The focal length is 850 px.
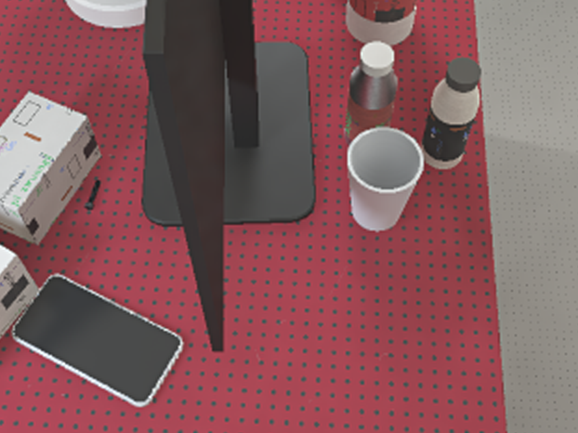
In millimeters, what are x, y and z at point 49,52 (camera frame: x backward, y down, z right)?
(-925, -179, -263)

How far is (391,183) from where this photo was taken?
0.825 m

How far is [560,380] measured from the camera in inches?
60.39

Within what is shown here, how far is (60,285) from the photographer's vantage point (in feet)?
2.589

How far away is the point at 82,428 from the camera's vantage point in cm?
73.8

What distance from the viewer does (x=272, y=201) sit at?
82.7 centimetres

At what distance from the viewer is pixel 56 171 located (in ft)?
2.592

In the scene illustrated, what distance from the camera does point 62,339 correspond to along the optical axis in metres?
0.765

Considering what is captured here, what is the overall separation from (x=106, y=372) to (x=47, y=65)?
35.6cm

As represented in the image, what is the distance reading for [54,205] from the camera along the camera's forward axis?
814 millimetres

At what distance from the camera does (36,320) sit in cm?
77.3

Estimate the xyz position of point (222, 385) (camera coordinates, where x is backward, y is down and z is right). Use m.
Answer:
(-0.754, 0.147, -0.058)

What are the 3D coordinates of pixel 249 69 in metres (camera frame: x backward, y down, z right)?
(-0.742, -0.129, -0.034)
